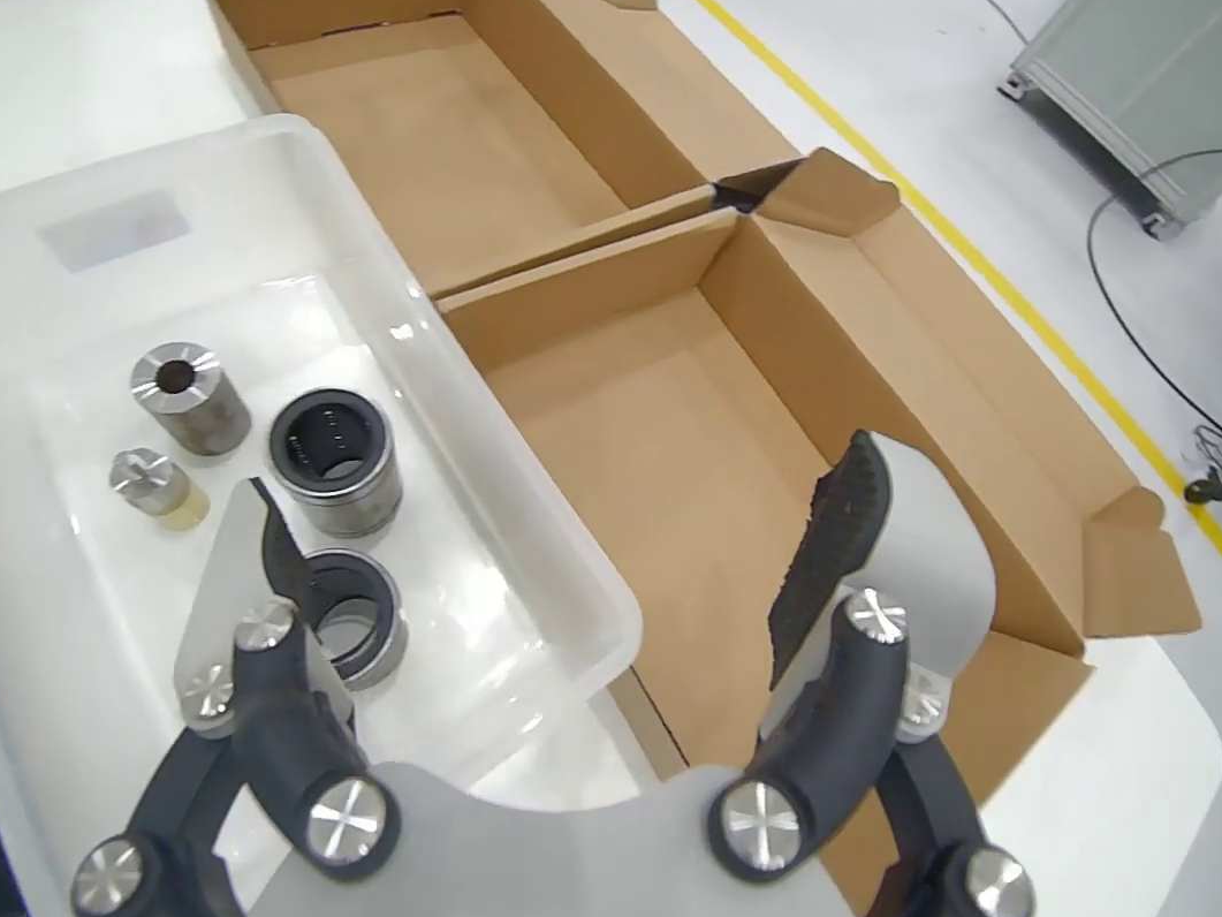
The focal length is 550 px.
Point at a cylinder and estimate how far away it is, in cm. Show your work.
Location: (187, 396)
Edges: (149, 351), (241, 443)
Apparent span = √((241 − 149)² + (443 − 351)²) = 130 px
Physical span ≈ 6.0 cm
Distance = focal length × physical span / apparent span = 550 × 6.0 / 130 = 25.4 cm
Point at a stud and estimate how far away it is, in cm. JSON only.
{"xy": [149, 486], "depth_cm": 23.8}
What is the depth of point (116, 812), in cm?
22.1
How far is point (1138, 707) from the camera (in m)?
0.349
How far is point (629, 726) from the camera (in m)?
0.268
